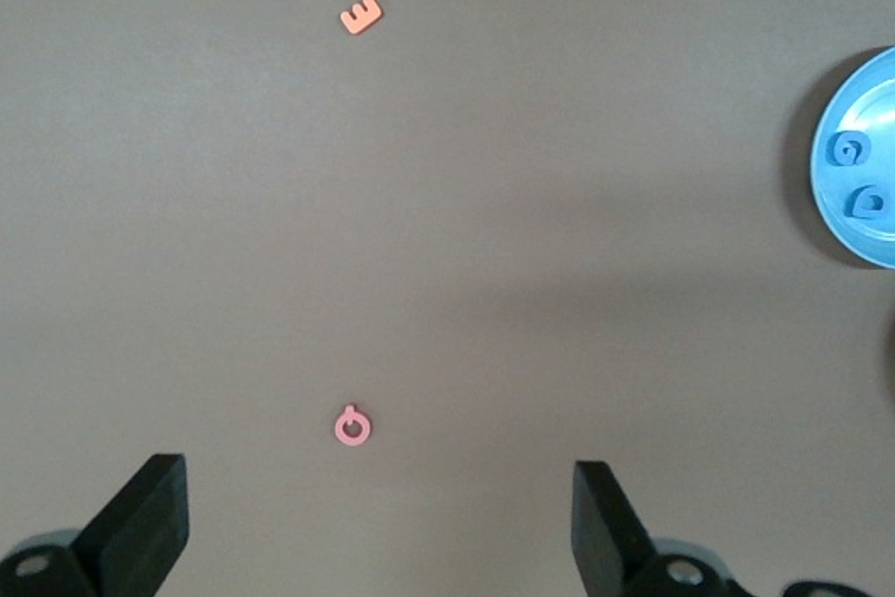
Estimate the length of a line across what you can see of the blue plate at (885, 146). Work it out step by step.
Actual size ≈ 18.6 cm
Edge pixels: (884, 51), (884, 267)
Size in pixels = 267 - 51 = 216 px
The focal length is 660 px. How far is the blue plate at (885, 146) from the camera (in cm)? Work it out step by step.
Distance = focal length × actual size / size in pixels = 660 × 18.6 / 216 = 56.8 cm
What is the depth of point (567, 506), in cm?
62.9
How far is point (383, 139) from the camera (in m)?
0.58
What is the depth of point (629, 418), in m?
0.62
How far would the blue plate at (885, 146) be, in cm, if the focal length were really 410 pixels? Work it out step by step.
Distance = focal length × actual size / size in pixels = 410 × 18.6 / 216 = 35.3 cm
